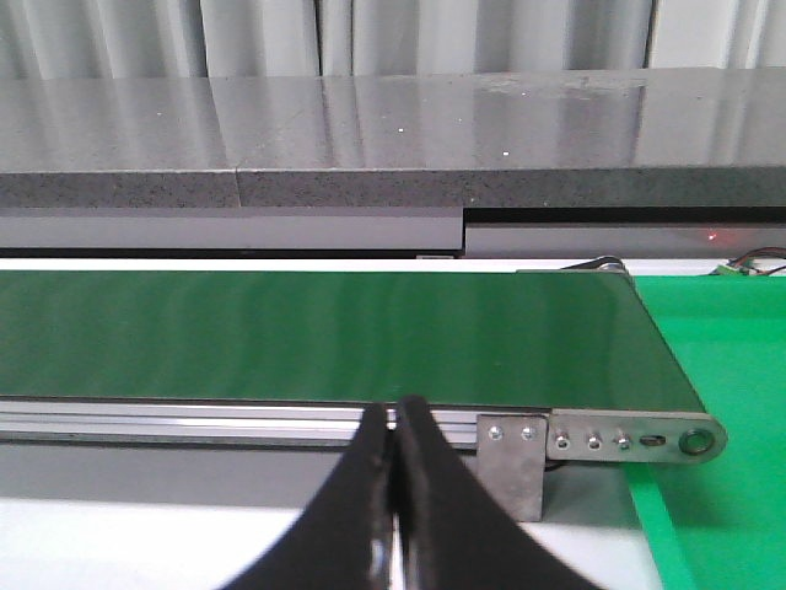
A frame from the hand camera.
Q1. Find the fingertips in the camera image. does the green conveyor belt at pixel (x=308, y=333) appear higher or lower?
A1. higher

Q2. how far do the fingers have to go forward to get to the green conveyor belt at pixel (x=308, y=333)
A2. roughly 9.0 in

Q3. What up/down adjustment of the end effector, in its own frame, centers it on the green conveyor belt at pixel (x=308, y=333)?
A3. 3.4 in down

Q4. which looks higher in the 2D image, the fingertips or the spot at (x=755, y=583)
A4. the fingertips

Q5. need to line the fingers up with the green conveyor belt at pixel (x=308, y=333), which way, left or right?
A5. left

